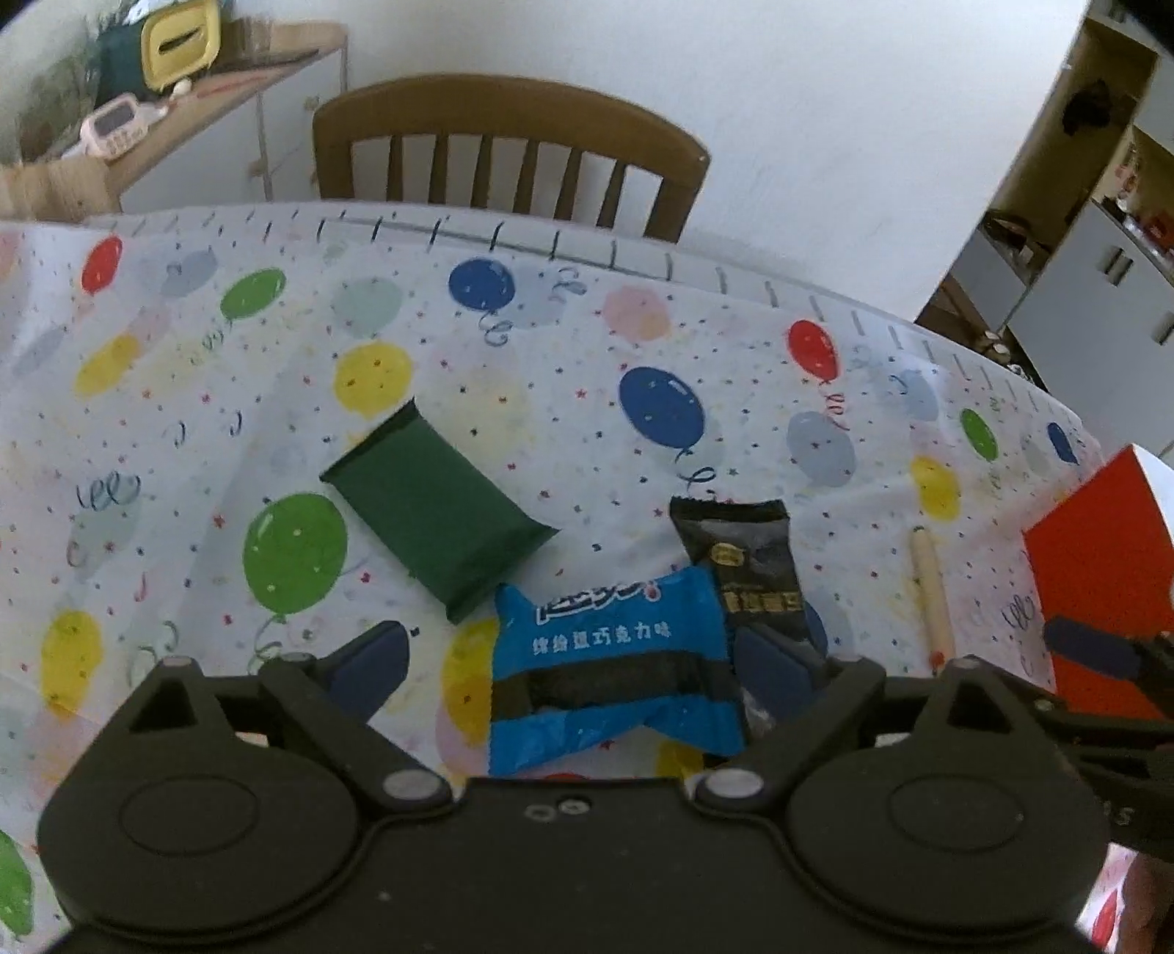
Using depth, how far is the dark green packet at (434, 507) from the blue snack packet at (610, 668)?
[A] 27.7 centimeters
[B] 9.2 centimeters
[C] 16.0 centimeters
B

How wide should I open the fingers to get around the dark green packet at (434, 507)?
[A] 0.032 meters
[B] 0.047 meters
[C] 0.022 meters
B

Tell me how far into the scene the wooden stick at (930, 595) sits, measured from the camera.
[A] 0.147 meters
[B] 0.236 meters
B

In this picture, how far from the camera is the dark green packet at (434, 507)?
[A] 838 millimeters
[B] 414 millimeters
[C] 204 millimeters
C

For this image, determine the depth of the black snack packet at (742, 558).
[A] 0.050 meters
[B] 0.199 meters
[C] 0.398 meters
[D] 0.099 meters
B

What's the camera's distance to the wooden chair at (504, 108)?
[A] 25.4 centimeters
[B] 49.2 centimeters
B

